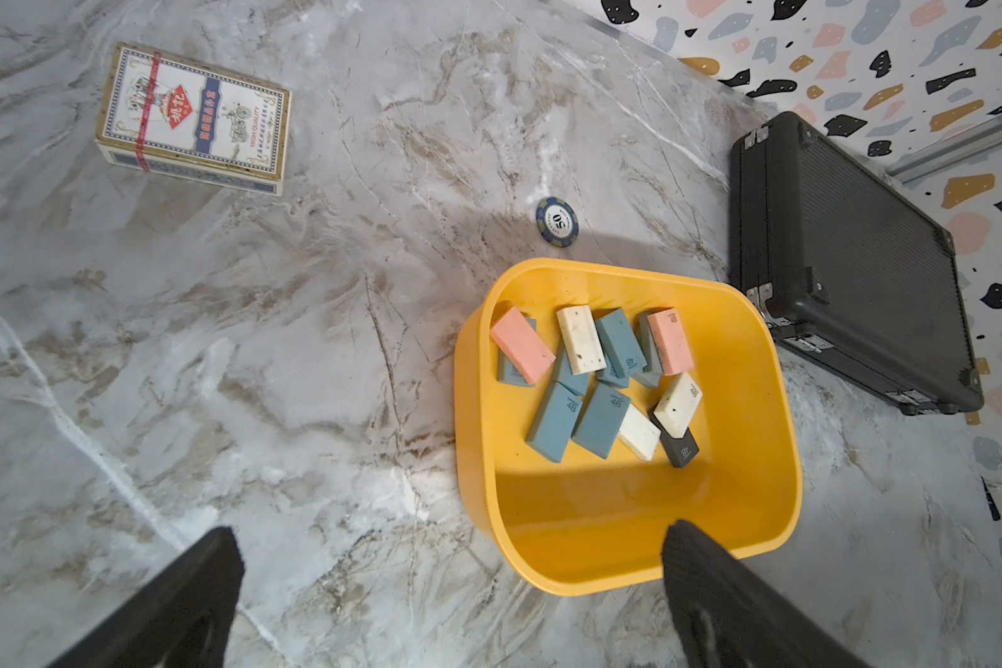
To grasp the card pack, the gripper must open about 2.4 inches.
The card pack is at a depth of 9.2 inches.
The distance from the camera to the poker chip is 13.4 inches.
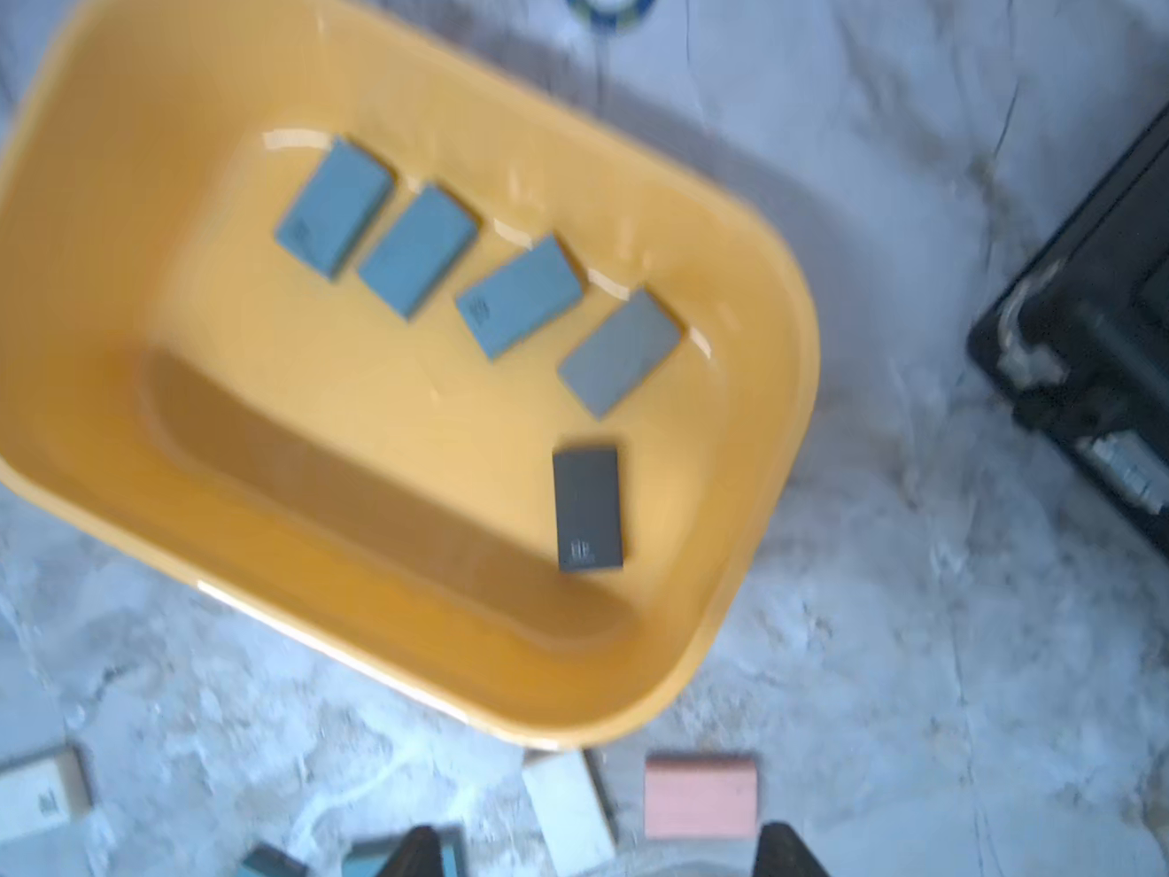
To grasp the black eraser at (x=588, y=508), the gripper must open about 1.0 inches.
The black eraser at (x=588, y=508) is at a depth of 9.0 inches.
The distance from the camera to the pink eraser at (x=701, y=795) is 9.2 inches.
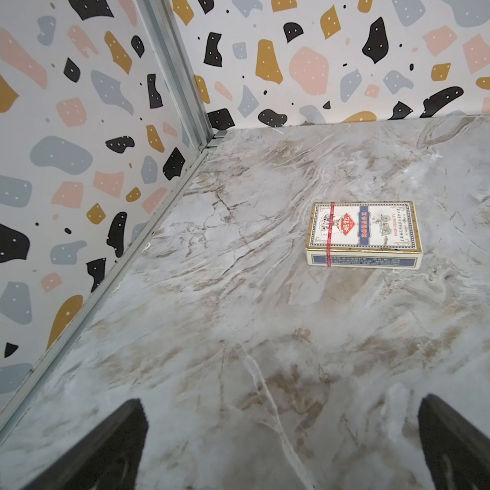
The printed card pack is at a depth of 8.8 inches.
